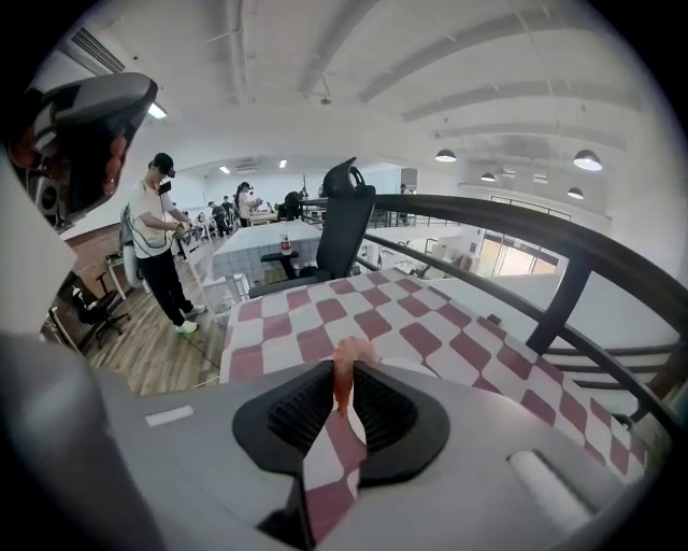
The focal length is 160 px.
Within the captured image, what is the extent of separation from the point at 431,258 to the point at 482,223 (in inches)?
9.24

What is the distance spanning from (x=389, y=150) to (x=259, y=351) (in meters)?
5.21

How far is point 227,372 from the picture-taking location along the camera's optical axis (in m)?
0.23

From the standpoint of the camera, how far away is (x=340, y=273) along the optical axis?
74.0cm

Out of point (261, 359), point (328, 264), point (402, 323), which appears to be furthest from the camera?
point (328, 264)

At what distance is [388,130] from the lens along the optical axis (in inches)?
134.00

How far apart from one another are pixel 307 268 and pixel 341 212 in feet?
1.39

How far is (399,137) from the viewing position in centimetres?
355.9

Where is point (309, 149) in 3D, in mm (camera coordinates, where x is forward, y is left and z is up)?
(3158, 828, 3035)

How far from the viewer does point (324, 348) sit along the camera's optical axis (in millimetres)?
298

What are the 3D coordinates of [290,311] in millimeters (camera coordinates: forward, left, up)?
(396, 136, -82)

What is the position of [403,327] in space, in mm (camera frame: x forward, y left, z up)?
(338, -130, -107)

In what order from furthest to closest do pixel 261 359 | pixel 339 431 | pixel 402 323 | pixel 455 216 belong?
1. pixel 455 216
2. pixel 402 323
3. pixel 261 359
4. pixel 339 431

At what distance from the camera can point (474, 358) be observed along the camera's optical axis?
242mm

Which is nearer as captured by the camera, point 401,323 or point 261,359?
point 261,359

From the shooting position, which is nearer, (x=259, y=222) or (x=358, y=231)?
(x=358, y=231)

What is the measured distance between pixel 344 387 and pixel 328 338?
22.9 centimetres

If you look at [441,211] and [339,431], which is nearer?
[339,431]

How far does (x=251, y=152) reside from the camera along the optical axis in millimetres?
2709

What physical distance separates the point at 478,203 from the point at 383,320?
0.41m

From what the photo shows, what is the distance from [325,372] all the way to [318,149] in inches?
176.10

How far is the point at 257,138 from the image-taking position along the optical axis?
2.61 metres

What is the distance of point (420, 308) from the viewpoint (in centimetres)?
39.6
